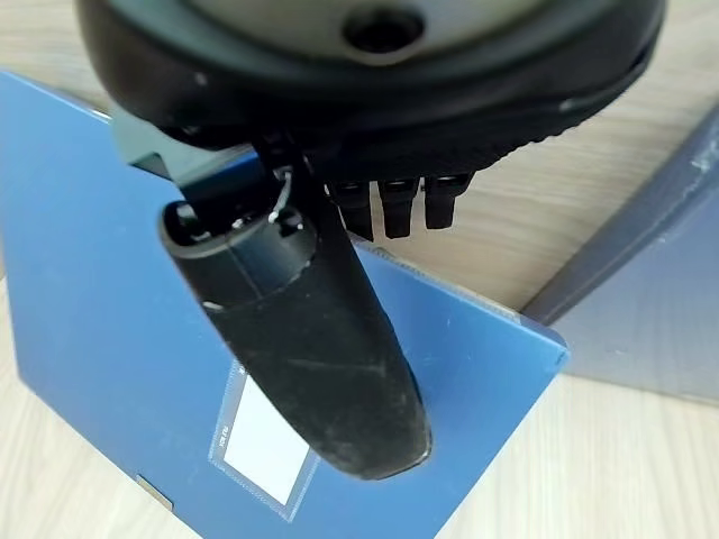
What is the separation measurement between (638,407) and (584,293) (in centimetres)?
14.8

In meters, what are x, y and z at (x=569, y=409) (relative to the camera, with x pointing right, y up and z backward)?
(0.163, -0.100, -0.263)

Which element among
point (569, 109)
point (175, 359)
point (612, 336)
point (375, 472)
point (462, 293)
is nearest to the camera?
point (569, 109)

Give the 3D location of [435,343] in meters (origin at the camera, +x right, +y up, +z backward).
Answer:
(0.028, -0.023, -0.126)

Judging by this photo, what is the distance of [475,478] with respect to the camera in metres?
0.138

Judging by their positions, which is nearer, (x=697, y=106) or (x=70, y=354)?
(x=697, y=106)

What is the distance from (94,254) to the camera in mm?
173

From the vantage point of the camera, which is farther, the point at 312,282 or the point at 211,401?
the point at 211,401

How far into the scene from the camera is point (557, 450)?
0.252 m

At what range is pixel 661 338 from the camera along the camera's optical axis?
0.204 metres

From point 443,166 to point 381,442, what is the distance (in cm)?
6.7

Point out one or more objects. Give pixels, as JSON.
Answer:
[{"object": "grey folder", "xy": [651, 303]}, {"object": "blue folder", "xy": [102, 336]}, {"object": "wooden shelf", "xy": [584, 170]}]

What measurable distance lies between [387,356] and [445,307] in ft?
0.165

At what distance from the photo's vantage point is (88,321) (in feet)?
0.647

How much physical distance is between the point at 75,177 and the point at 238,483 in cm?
17.7

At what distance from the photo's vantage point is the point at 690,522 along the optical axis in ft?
0.744

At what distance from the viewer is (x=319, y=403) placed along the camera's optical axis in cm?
7.4

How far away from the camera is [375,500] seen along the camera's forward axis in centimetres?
15.6
